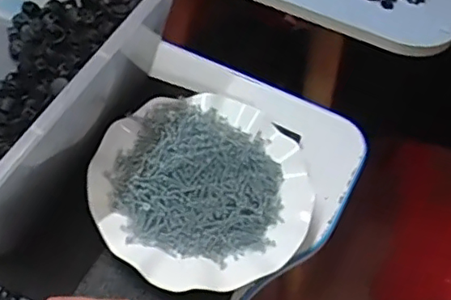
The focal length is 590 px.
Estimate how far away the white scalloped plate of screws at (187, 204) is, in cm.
49.5
